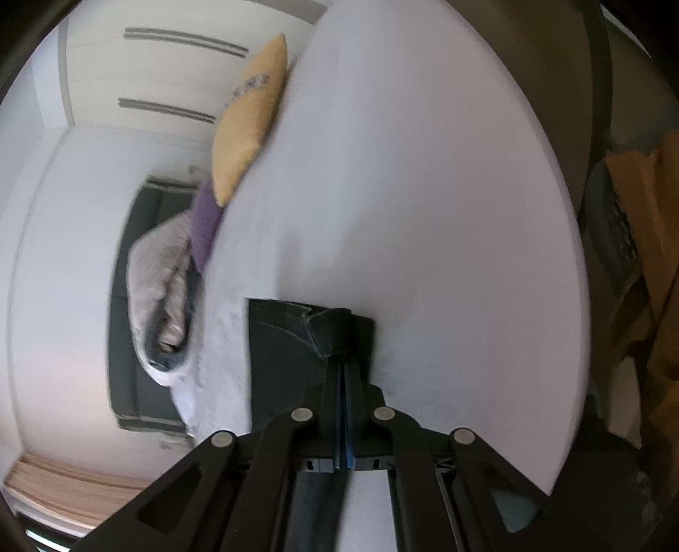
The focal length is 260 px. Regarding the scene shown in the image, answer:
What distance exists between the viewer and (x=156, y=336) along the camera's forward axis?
2.947 ft

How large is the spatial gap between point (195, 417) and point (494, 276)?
1567mm

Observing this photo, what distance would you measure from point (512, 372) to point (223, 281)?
0.705 m

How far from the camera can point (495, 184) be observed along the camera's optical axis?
4.45 inches

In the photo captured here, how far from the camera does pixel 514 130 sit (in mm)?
101

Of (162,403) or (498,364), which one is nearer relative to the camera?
(498,364)

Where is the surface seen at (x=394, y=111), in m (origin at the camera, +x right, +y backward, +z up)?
(0.047, -0.181, 0.157)

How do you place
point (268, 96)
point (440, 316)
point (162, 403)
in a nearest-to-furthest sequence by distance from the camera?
point (440, 316)
point (268, 96)
point (162, 403)

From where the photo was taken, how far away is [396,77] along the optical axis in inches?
7.17

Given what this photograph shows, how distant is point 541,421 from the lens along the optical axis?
7.9cm

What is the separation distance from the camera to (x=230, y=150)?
53.9cm

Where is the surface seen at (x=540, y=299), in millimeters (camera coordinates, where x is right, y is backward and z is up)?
(89, -91, -2)

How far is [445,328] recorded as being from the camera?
13.0 centimetres

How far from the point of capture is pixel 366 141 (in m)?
0.209

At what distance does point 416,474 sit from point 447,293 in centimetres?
10.0

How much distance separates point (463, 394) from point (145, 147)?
2937 mm

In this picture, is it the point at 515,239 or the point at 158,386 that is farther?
the point at 158,386
